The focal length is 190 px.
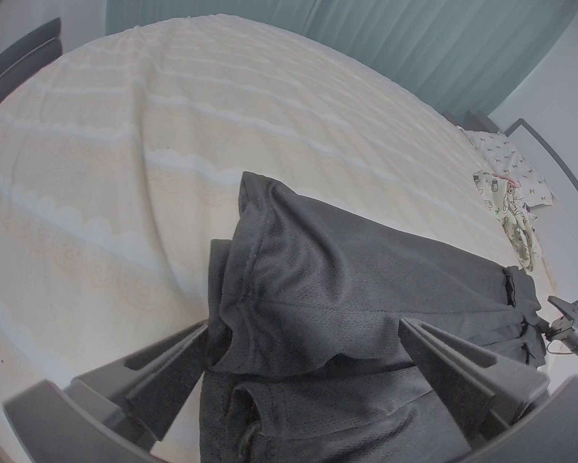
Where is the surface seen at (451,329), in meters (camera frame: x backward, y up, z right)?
(-0.118, -0.086, 0.138)

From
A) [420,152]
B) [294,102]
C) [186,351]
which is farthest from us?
[420,152]

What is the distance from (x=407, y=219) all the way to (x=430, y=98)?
1674 mm

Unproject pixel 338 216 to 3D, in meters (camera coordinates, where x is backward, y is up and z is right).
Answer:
(-0.140, 0.011, 0.037)

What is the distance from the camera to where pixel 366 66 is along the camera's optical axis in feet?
2.299

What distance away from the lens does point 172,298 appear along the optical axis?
0.086 metres

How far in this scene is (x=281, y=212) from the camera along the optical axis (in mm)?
123

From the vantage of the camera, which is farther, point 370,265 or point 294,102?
point 294,102

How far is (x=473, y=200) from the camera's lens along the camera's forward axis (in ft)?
0.978

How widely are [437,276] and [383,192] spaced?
99 mm

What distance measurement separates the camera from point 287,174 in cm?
15.0

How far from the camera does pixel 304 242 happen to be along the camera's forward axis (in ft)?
0.381

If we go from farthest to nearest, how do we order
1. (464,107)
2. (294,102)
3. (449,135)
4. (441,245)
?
(464,107) > (449,135) > (294,102) > (441,245)

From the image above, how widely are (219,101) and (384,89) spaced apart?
623mm

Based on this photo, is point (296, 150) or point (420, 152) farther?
point (420, 152)

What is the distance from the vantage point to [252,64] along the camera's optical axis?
25.8 cm

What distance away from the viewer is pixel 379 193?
7.06 inches

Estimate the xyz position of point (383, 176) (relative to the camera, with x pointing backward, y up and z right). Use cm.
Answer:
(-19.9, 6.4, 10.8)

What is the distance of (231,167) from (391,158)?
21.5cm

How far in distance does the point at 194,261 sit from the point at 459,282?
22.9 cm

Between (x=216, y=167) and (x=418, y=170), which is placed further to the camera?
(x=418, y=170)

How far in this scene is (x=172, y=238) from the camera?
0.100 meters

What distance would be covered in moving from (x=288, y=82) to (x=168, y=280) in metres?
0.305
